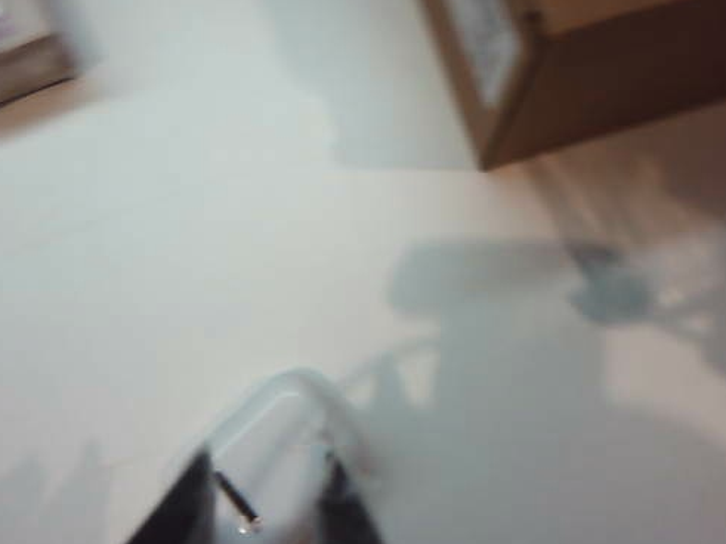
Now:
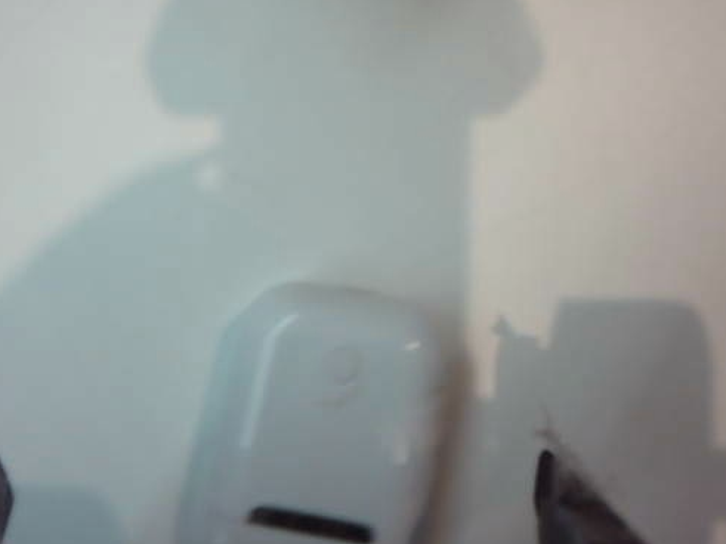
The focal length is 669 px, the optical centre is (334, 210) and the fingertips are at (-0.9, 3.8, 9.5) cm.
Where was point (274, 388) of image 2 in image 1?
[262, 421]
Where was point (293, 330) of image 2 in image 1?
[290, 399]
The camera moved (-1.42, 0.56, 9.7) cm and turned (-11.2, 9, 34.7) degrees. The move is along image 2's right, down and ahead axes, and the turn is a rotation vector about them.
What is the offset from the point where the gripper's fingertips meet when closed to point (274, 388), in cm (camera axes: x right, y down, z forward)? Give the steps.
Same point in image 1: (262, 421)
Lens distortion: small
Corrected for the turn = (262, 421) rotated by (11.2, -9, -34.7) degrees = (258, 327)
Disparity in y = 327 - 388 = -61 px
Pixels from centre = 327 - 210 = 117 px
Depth = (focal length × move down - pixels from centre × move ahead) / disparity = (669 × 0.56 - 117 × 9.7) / (-61) = (374.64 - 1134.9) / (-61) = -760.26 / (-61) = 12.5 cm
Right of the camera = (x - centre x) × depth / focal length = (274 - 334) × 12.5 / 669 = -1.1 cm
Down from the camera = (y - centre y) × depth / focal length = (388 - 210) × 12.5 / 669 = 3.3 cm
From the fingertips = (right, down, depth) - fingertips = (-1.1, 3.3, 12.5) - (-0.9, 3.8, 9.5) = (-0.2, -0.5, 3.0) cm
Between the fingers? no
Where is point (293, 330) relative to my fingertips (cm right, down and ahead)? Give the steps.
Same point in image 1: (290, 399)
Lens distortion: small
Corrected for the turn = (290, 399) rotated by (11.2, -9, -34.7) degrees = (268, 294)
Disparity in y = 294 - 330 = -36 px
Pixels from centre = 294 - 210 = 84 px
Depth = (focal length × move down - pixels from centre × move ahead) / disparity = (669 × 0.56 - 84 × 9.7) / (-36) = (374.64 - 814.8) / (-36) = -440.16 / (-36) = 12.2 cm
Right of the camera = (x - centre x) × depth / focal length = (293 - 334) × 12.2 / 669 = -0.7 cm
Down from the camera = (y - centre y) × depth / focal length = (330 - 210) × 12.2 / 669 = 2.2 cm
From the fingertips = (right, down, depth) - fingertips = (-0.7, 2.2, 12.2) - (-0.9, 3.8, 9.5) = (0.2, -1.6, 2.7) cm
Between the fingers? no
